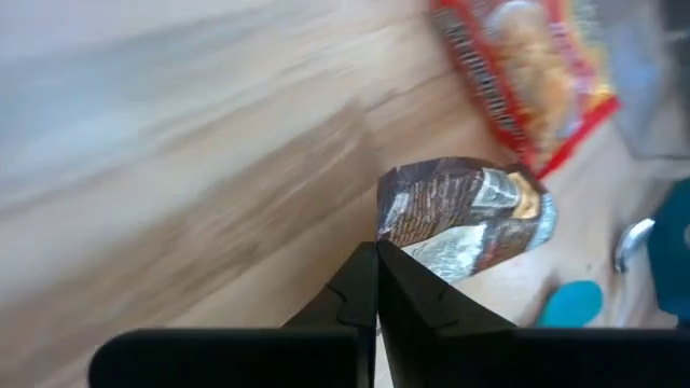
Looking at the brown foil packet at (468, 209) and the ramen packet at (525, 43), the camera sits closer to the brown foil packet.
